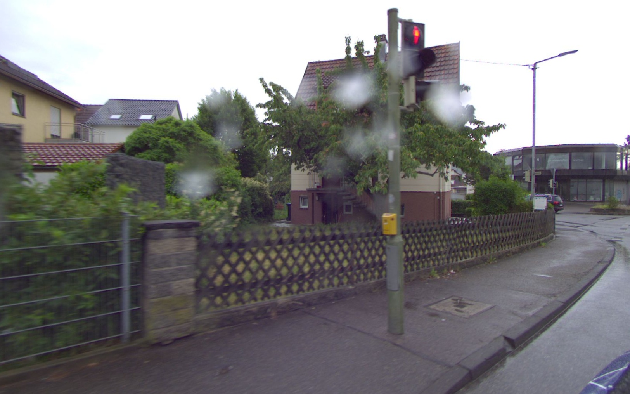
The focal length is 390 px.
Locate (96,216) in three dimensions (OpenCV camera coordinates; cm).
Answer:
(-183, 16, 313)

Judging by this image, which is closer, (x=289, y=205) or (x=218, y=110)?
(x=289, y=205)

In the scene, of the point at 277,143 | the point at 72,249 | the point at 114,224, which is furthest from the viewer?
the point at 277,143

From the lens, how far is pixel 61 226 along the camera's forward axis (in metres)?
3.25

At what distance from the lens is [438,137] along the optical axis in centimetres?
1072

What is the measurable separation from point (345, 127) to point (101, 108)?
31.6 metres

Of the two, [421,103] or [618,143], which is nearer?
[421,103]

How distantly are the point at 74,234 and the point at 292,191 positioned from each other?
16575mm

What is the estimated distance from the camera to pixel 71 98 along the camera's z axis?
26.7 meters

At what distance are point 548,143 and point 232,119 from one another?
44.4m

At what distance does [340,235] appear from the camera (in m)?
4.95

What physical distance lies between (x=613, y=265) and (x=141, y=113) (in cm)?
3621

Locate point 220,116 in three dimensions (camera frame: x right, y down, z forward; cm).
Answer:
(-637, -522, 2559)

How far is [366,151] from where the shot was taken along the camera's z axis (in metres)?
10.4

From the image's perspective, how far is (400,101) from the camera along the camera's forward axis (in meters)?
3.91

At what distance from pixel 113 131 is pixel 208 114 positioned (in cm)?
1293

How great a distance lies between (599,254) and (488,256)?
3437mm

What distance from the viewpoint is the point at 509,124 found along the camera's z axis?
37.7 ft

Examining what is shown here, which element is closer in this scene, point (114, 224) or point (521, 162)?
point (114, 224)

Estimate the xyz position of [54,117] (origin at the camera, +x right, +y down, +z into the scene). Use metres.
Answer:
(-17.00, -4.97, 24.08)

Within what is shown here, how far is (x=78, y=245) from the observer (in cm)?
317

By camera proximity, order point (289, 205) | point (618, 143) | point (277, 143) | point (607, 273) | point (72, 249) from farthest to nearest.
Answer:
point (618, 143)
point (289, 205)
point (277, 143)
point (607, 273)
point (72, 249)

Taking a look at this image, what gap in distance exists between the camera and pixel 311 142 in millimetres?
13891
